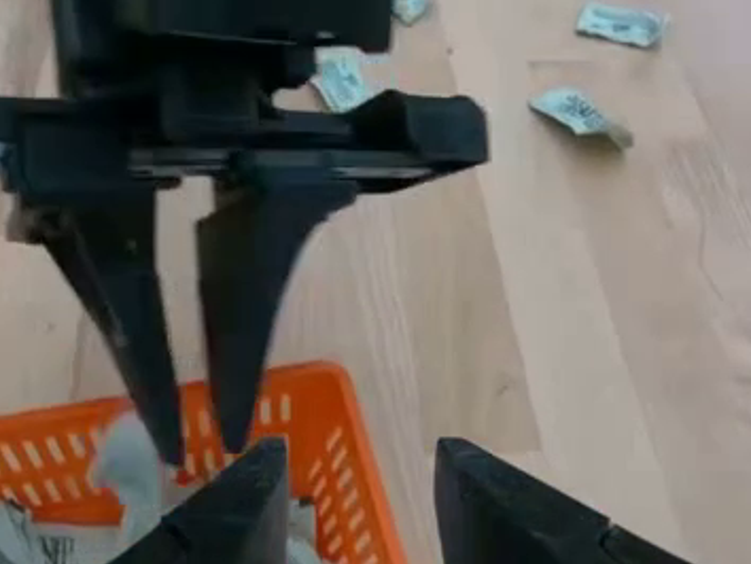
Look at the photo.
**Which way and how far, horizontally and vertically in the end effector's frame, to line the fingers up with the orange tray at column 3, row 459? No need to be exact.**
left 10 cm, down 5 cm

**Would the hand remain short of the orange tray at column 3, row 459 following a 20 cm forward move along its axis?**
no

